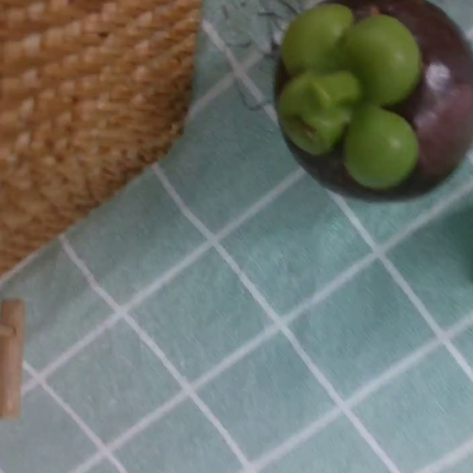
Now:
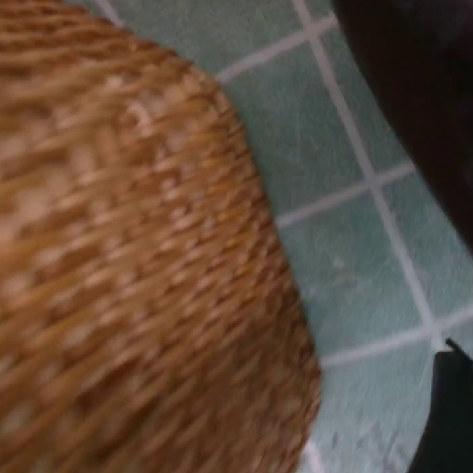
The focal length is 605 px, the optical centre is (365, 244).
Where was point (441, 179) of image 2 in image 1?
out of view
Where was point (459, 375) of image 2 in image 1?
on the gripper
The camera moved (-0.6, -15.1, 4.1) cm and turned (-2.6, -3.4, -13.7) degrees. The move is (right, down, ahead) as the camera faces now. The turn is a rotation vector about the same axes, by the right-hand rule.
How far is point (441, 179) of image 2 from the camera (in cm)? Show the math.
Match in image 1: out of view, so can't triangulate
Estimated depth ≈ 11.6 cm
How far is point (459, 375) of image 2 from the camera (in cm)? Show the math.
Match in image 1: it moves with the camera, so can't triangulate
Estimated depth ≈ 10.0 cm
